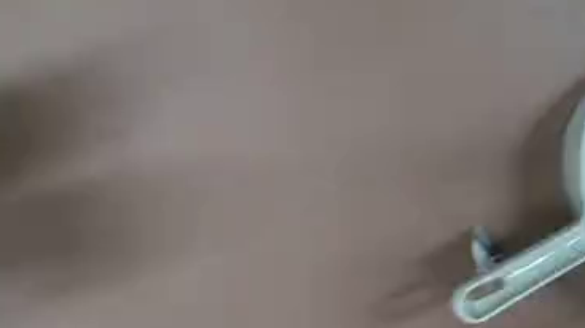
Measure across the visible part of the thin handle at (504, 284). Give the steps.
Physical span ≈ 12.1 cm
Edge pixels: (455, 313), (584, 240)
Span in pixels = √((584 - 455)² + (313 - 240)²) = 148 px
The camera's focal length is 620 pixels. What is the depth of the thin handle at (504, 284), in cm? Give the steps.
Distance from the camera = focal length · physical span / span in pixels = 620 · 12.1 / 148 = 50.7 cm
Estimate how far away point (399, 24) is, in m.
0.528
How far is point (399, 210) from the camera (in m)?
0.549
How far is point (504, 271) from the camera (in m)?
0.481
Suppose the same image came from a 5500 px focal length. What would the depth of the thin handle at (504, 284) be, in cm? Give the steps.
Distance from the camera = focal length · physical span / span in pixels = 5500 · 12.1 / 148 = 449.7 cm
